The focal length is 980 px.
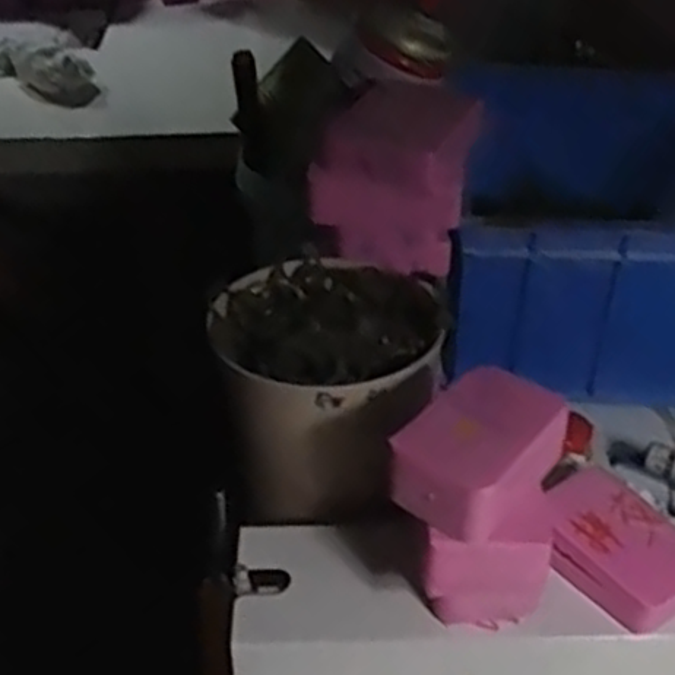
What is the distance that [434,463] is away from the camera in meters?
0.371

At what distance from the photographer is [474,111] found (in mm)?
502

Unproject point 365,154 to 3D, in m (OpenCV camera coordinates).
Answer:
(0.014, -0.091, 0.492)

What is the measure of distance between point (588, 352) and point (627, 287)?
0.049m

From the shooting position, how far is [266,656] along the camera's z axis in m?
0.411

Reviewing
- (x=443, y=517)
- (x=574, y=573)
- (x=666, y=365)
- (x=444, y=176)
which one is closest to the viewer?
(x=443, y=517)

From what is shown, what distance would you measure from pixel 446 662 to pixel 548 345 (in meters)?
0.222

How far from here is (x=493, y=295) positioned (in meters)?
0.556

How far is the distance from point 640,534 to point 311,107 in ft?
1.059

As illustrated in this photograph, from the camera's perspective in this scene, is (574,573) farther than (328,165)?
No

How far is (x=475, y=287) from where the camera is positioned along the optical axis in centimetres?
55.1

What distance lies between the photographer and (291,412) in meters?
0.440

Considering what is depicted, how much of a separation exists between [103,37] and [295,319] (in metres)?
0.875

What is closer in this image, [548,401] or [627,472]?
[548,401]

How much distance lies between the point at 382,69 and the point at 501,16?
548mm

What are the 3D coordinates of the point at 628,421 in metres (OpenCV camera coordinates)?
(0.176, 0.051, 0.589)

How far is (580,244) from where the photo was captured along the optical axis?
21.17 inches

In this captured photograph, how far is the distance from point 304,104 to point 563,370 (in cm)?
22.6

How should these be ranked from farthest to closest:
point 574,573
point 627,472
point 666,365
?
point 666,365 → point 627,472 → point 574,573

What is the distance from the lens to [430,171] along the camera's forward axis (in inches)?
18.41

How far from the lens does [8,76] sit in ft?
3.678

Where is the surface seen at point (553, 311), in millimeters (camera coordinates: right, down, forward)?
(124, -14, 565)

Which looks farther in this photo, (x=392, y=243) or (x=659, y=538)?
(x=392, y=243)
